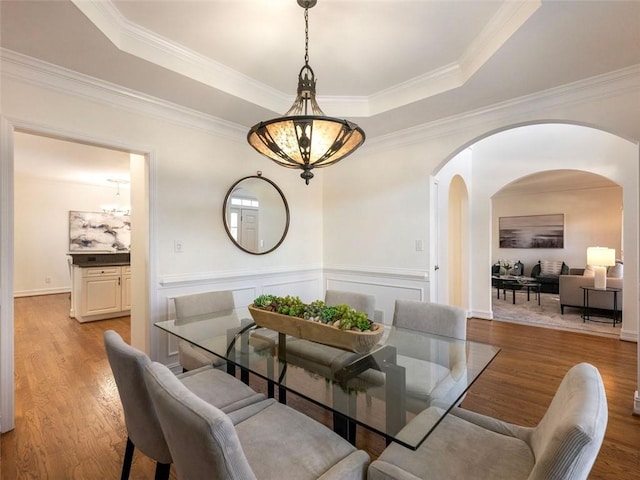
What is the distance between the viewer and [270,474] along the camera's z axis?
107 cm

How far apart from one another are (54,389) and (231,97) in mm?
2937

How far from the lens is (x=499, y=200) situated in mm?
9336

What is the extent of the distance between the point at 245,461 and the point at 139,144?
8.78 ft

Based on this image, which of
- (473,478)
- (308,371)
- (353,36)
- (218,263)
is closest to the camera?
(473,478)

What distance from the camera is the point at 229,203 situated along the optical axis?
10.8ft

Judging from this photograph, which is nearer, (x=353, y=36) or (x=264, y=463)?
(x=264, y=463)

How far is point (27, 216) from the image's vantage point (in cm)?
668

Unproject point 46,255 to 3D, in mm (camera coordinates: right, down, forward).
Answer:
(-6189, 351, 6965)

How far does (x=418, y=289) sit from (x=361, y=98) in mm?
2055

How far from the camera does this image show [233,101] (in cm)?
272

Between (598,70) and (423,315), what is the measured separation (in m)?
2.15

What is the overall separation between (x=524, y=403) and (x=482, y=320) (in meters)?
2.65

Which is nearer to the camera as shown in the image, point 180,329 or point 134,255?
point 180,329

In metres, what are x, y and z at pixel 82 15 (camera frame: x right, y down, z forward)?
(-1.31, -1.24, 1.70)

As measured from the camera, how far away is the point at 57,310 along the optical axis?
217 inches

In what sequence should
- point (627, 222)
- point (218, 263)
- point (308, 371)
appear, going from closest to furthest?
point (308, 371), point (218, 263), point (627, 222)

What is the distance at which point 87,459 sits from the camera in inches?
71.5

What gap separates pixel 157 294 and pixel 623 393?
13.4 feet

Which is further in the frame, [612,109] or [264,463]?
[612,109]

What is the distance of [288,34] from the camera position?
204cm

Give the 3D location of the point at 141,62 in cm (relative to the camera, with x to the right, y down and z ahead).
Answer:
(-124, -124, 214)

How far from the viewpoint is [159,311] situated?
2787 millimetres
